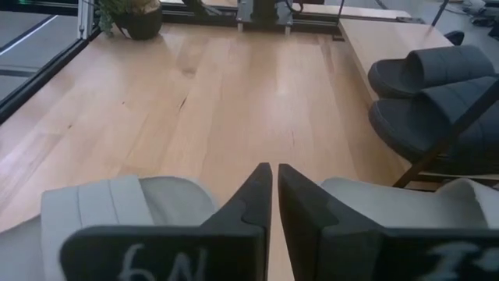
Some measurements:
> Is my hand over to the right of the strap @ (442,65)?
no
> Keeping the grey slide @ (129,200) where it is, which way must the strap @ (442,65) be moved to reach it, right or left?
left
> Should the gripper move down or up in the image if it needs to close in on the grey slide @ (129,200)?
down
